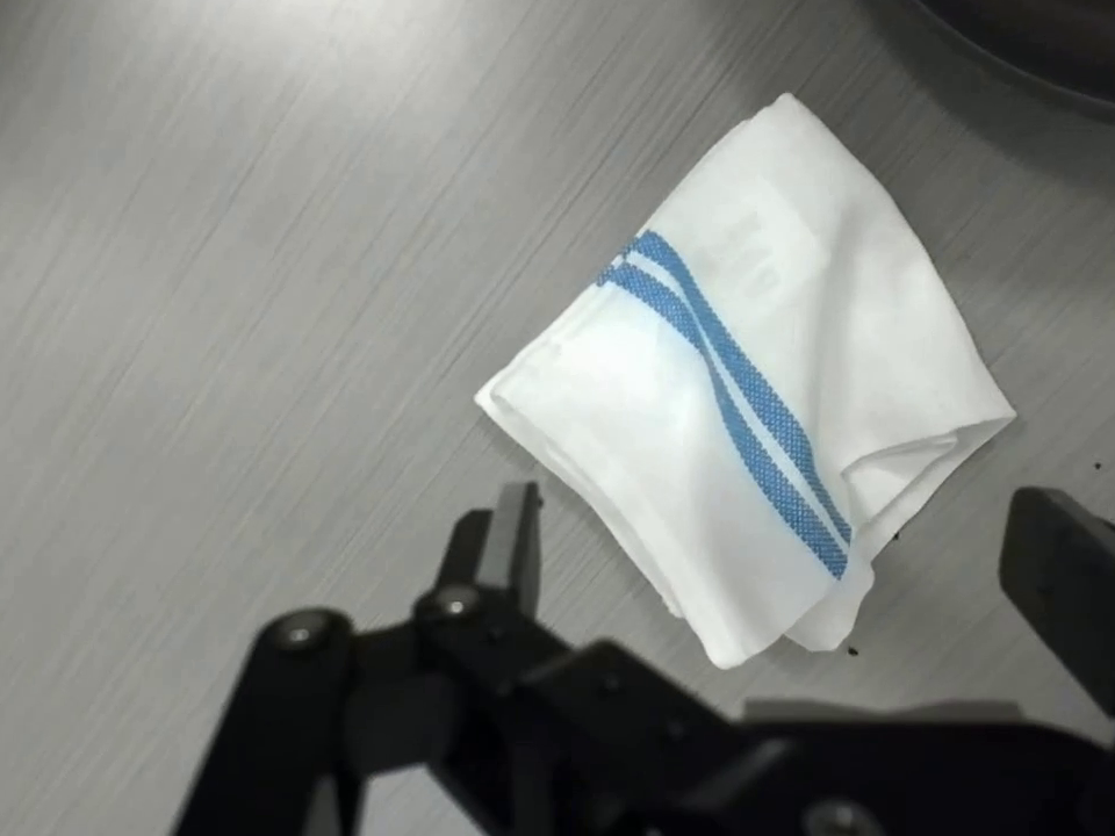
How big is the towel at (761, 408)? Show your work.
Real size ≈ 16.6 cm
Opposite edges: (620, 544), (924, 253)
Size in the image = √((924 − 620)² + (544 − 253)²) = 421 px
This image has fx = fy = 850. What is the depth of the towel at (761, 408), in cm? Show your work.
Depth = focal length × real size / size in the image = 850 × 16.6 / 421 = 33.5 cm
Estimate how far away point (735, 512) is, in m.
0.350
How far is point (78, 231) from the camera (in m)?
0.340
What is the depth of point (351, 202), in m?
0.330
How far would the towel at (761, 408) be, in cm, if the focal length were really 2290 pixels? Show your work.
Depth = focal length × real size / size in the image = 2290 × 16.6 / 421 = 90.3 cm
